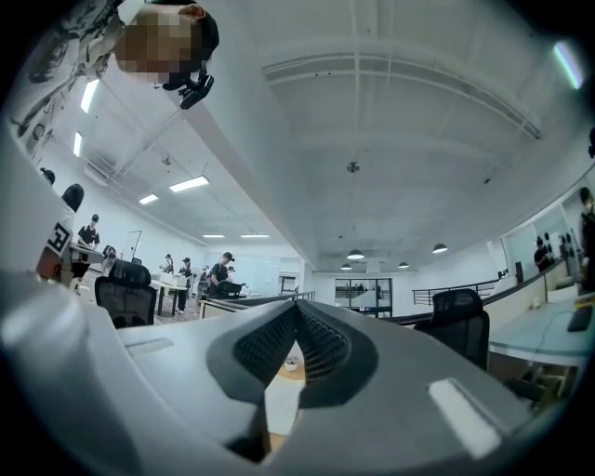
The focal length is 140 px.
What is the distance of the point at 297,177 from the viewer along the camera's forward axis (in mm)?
2906

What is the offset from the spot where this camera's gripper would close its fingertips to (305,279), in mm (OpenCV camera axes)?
(331, 1880, 5553)

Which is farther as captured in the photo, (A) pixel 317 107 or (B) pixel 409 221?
(B) pixel 409 221

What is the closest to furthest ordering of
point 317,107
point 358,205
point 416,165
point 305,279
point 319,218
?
point 317,107 → point 416,165 → point 358,205 → point 319,218 → point 305,279

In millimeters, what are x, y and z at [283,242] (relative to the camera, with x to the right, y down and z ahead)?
(-612, 398, 5906)

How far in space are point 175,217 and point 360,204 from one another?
6986 mm

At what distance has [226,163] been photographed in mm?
1130

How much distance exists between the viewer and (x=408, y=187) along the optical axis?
118.25 inches

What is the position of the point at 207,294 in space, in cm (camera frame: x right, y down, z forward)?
(-177.2, 121.6, 237.8)

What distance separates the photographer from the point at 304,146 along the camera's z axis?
2.430m

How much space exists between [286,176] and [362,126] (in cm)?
156.1

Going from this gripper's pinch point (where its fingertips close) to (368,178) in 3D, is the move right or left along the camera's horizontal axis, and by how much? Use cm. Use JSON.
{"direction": "right", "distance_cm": 168.4}

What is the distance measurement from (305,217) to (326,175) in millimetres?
1244

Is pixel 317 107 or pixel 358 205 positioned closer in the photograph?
pixel 317 107

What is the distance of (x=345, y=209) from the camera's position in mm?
4215

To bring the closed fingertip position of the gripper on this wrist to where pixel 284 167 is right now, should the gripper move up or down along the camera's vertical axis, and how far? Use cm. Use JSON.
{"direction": "up", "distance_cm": 110.1}

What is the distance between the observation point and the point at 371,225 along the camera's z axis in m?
4.885

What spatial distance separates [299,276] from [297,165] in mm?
4077

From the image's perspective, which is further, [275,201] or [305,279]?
[305,279]

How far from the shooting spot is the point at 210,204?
15.065ft

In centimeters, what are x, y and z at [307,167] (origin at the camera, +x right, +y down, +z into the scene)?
(21.1, -142.1, 291.4)

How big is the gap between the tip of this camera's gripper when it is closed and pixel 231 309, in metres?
0.972

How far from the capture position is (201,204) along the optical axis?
4.591m

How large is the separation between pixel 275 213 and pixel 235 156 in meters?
1.039

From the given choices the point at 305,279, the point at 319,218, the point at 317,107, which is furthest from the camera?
the point at 305,279

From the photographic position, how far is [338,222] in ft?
16.262

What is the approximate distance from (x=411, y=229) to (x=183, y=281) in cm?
781.2
